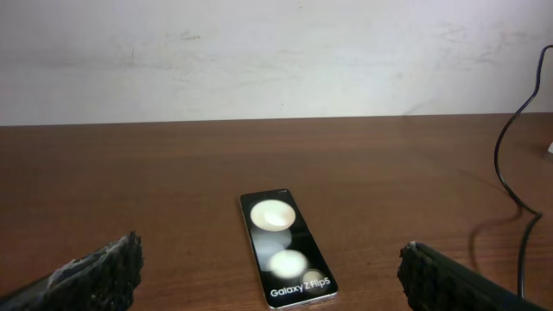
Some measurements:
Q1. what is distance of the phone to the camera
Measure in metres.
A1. 0.307

